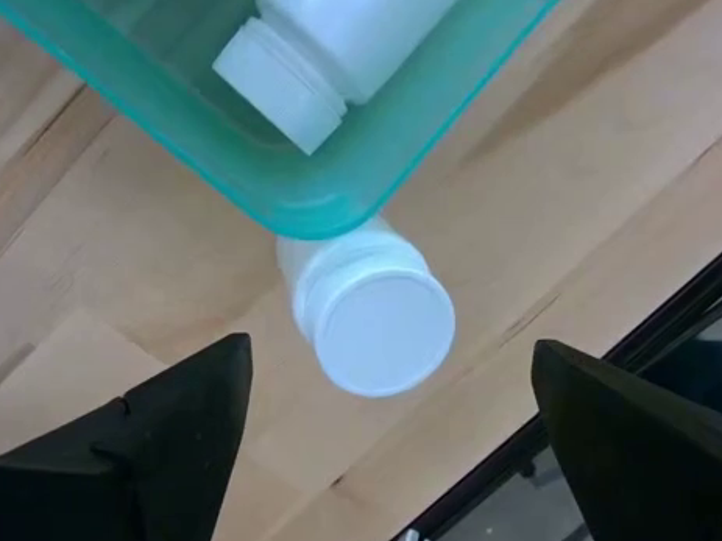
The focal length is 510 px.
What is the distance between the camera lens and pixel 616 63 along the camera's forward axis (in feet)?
0.633

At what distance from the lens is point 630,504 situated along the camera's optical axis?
0.075 meters

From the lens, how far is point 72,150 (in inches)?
6.10

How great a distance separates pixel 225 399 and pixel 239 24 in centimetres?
11.8

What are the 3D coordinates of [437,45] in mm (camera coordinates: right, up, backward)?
(21, 62, -141)

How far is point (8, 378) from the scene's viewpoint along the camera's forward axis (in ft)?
0.566

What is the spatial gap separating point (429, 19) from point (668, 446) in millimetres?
117

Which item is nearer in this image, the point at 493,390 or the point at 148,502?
the point at 148,502

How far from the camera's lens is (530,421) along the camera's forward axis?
247 millimetres

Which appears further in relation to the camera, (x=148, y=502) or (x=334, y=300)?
(x=334, y=300)

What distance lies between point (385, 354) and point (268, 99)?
72 millimetres

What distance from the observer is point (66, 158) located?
15.5 cm

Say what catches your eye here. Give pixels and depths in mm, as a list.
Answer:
- basket (317, 201): 130 mm

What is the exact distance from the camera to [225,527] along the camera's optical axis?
0.220 meters

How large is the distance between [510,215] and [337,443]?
121mm

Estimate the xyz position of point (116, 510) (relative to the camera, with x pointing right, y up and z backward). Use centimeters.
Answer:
(-2.8, -2.8, -5.7)

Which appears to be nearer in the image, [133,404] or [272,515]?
[133,404]

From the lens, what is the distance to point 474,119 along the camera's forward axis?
7.33 inches
